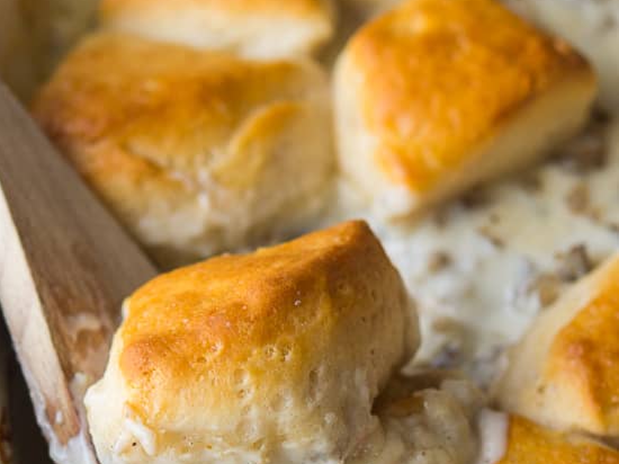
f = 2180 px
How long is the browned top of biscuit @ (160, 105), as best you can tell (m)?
Roughly 0.051 metres at its longest.
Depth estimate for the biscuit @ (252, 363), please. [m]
Estimated at 0.320 metres.
